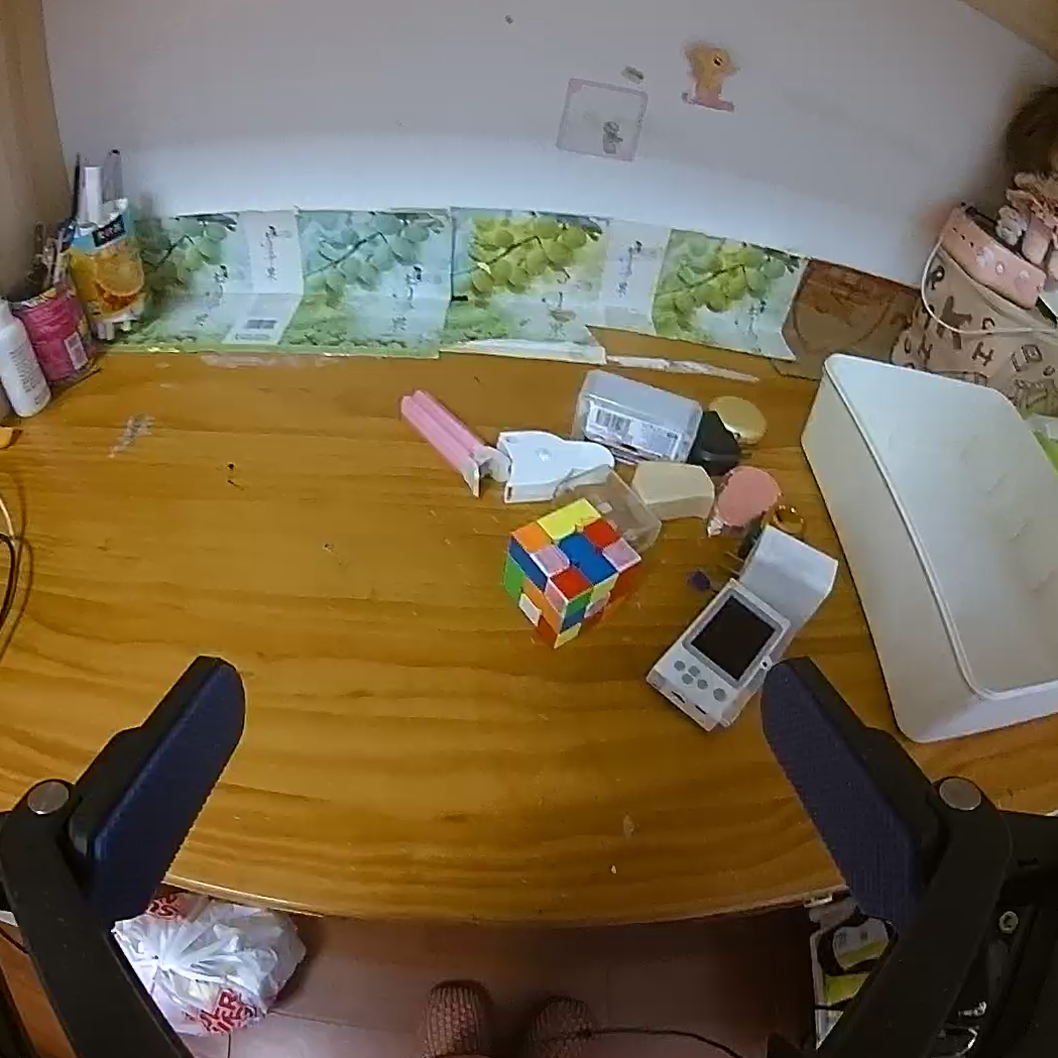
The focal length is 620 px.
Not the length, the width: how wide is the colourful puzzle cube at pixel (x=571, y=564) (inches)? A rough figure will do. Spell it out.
three inches
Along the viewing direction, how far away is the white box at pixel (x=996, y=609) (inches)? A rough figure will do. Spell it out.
fifteen inches
